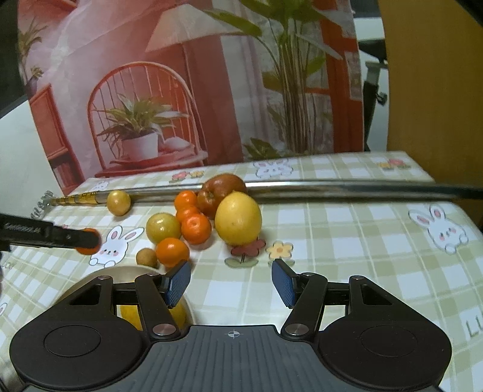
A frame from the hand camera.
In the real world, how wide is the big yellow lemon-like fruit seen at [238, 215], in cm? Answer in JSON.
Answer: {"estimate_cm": 5.2}
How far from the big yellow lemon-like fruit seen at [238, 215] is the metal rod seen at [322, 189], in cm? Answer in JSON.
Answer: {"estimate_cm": 14.1}
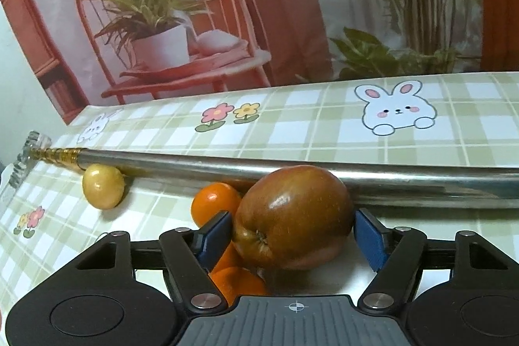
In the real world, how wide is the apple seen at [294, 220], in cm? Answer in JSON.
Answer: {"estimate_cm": 5.6}
